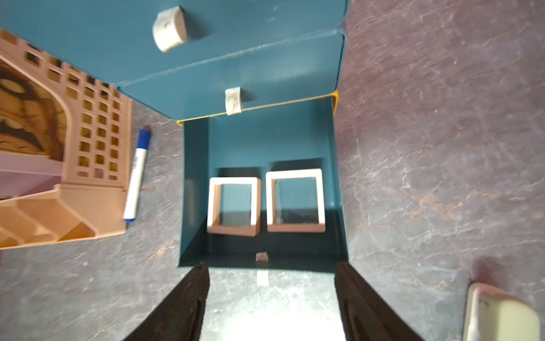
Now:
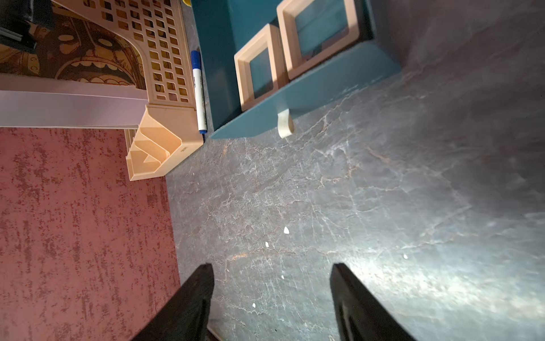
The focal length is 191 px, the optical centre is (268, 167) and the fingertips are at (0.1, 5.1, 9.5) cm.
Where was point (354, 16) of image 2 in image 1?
[323, 219]
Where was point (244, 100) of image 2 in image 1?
[212, 223]
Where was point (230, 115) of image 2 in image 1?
[193, 234]
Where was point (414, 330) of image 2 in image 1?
out of view
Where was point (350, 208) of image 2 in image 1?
out of view
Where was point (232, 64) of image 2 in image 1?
[204, 181]
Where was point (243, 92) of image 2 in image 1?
[213, 214]
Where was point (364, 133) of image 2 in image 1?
[315, 287]
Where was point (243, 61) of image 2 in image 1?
[218, 185]
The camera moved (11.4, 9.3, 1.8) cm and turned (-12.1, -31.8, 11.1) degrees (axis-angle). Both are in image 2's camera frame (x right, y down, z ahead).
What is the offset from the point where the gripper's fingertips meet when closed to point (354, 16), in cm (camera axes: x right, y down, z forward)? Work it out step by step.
In image 1: (323, 219)
Lens distortion: small, but non-square pixels can throw off triangulation
Depth by eye ≈ 13.9 cm
Right of the camera ≈ 6.3 cm
Down from the camera ≈ -10.2 cm
Offset = (right, down, depth) − fingertips = (6.3, -10.2, 13.9) − (0.1, 5.1, 9.5) = (6.2, -15.3, 4.4) cm
Would the fingertips close on that exact spot? no
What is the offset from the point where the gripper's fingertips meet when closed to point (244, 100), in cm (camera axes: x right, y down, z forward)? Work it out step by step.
In image 1: (212, 223)
Lens distortion: small
Corrected for the turn = (212, 223) rotated by (12.1, 31.8, -11.1) degrees = (328, 180)
Shift in x = 328 − 244 = 84 px
Pixels from centre = 328 − 268 = 60 px
Depth = (focal length × move right − pixels from centre × move ahead) / shift = (191 × 11.4 − 60 × 1.8) / 84 = (2177.4 − 108) / 84 = 2069.4 / 84 = 24.6 cm
Right of the camera ≈ -3.2 cm
Down from the camera ≈ -8.0 cm
Offset = (right, down, depth) − fingertips = (-3.2, -8.0, 24.6) − (0.1, 5.1, 9.5) = (-3.3, -13.1, 15.1) cm
Would the fingertips close on that exact spot? no
